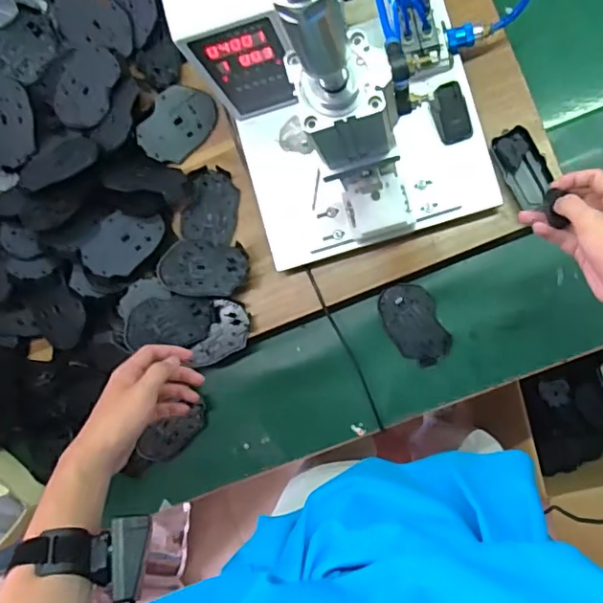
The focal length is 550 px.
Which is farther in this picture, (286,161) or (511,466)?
(286,161)

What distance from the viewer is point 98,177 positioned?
78.2 cm

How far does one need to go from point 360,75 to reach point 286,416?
490mm

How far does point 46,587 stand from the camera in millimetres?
443

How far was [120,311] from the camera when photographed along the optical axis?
30.54 inches

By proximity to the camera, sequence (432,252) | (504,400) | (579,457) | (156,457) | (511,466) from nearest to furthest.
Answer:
(511,466), (432,252), (156,457), (504,400), (579,457)

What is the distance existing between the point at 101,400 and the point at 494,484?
15.35 inches

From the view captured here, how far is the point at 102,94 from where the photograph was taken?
825 millimetres

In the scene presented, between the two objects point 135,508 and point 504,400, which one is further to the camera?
point 504,400

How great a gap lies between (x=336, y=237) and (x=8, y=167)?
1.533 feet

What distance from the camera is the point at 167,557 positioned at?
61.41 inches

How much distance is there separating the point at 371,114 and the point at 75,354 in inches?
21.68

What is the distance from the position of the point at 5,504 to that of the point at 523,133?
799mm

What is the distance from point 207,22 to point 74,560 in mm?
520

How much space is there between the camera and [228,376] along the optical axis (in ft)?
2.56

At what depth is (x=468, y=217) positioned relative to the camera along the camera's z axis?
0.69 meters

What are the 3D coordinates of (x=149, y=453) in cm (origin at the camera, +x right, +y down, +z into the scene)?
(-20.8, 21.7, 79.6)

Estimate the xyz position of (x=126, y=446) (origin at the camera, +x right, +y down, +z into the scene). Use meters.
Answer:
(-0.159, 0.137, 0.532)

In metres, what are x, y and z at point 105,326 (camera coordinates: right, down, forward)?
(-0.258, 0.038, 0.792)

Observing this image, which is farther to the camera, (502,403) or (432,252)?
(502,403)

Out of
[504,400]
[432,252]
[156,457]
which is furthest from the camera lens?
[504,400]

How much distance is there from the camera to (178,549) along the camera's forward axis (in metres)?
1.51

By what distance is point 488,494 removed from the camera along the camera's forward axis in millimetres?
469
